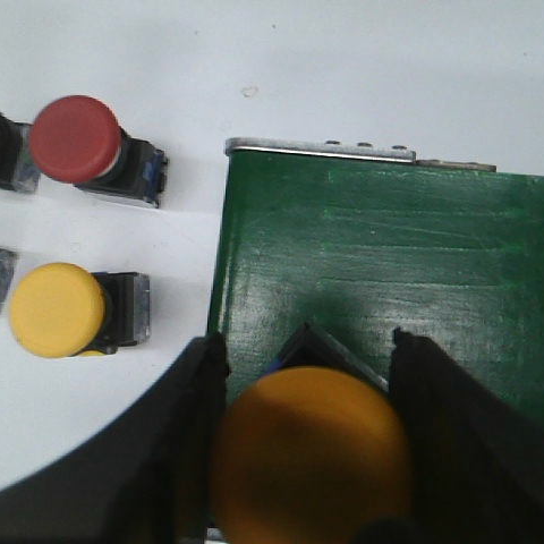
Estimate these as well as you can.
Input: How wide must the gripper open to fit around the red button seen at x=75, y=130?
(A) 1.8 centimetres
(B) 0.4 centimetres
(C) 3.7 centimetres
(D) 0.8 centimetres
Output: (C)
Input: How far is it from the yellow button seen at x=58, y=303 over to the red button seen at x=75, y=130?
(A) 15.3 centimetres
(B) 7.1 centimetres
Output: (B)
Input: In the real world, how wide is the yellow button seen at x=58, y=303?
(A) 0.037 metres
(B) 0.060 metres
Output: (A)
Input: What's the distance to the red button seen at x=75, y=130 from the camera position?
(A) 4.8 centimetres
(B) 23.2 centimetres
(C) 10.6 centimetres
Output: (B)
